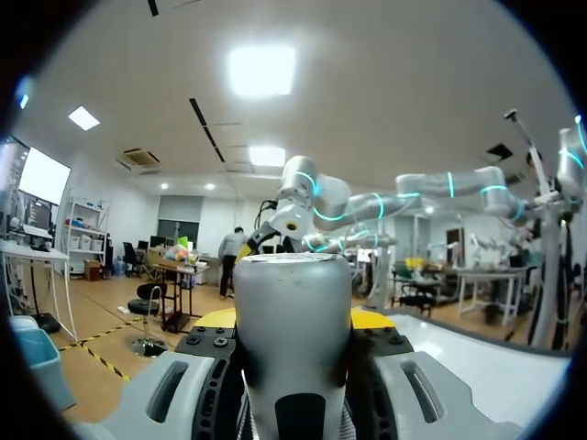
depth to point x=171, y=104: 1.66m
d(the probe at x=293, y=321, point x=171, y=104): 2.73m
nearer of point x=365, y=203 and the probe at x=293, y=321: The probe at x=293, y=321
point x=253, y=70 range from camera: 1.32m
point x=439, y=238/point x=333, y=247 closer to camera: Point x=333, y=247
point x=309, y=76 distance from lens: 1.50m
